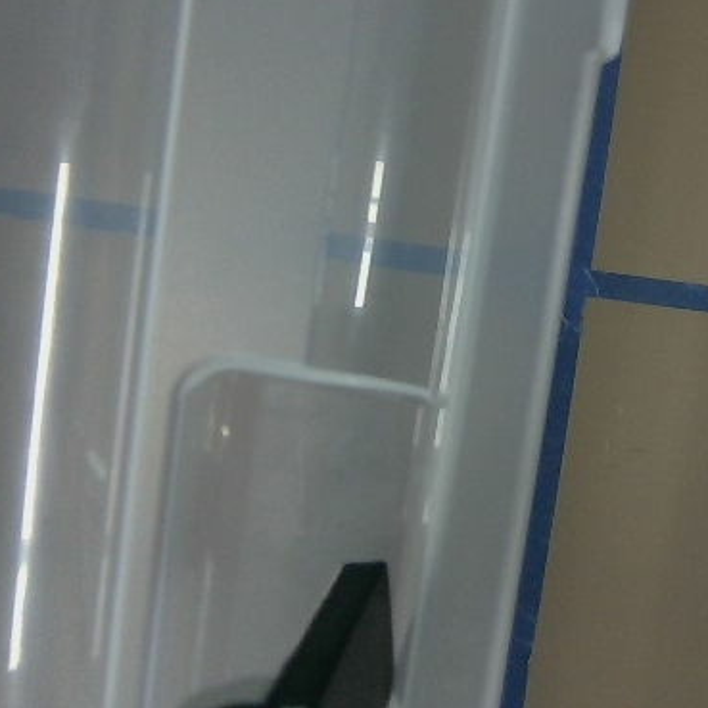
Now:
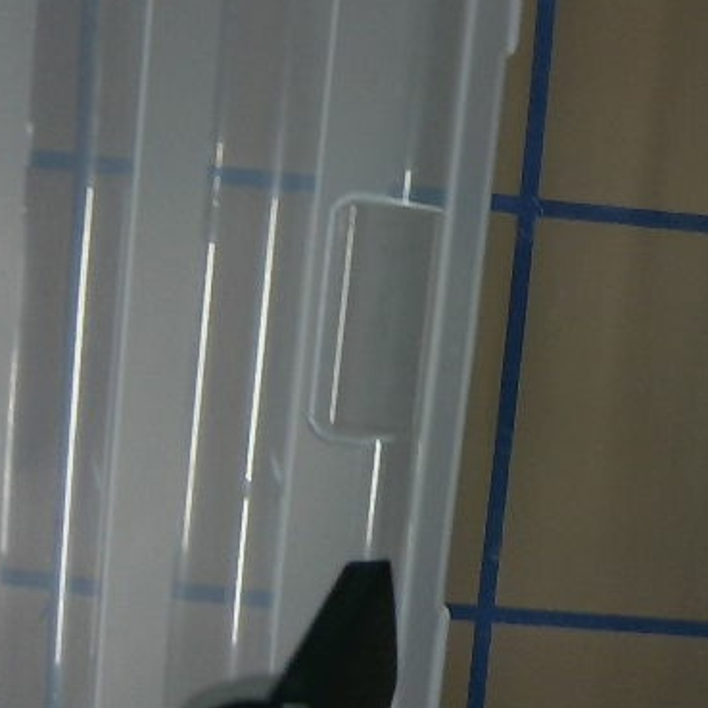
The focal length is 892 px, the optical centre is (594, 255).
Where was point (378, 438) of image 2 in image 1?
hidden
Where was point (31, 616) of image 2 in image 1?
out of view
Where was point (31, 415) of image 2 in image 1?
out of view
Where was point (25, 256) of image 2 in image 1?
out of view
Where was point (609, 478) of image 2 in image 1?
[674, 676]
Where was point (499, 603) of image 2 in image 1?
out of view
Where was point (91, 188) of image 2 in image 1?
out of view
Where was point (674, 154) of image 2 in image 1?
out of view
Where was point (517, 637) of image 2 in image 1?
out of view
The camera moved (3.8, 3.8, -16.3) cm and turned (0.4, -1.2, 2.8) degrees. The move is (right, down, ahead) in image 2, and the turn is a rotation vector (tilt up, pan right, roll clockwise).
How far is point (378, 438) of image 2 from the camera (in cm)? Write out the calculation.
Match in image 1: hidden, so can't triangulate
Estimated depth ≈ 50.0 cm
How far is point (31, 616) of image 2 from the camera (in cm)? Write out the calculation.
Match in image 1: out of view, so can't triangulate
Estimated depth ≈ 50.1 cm
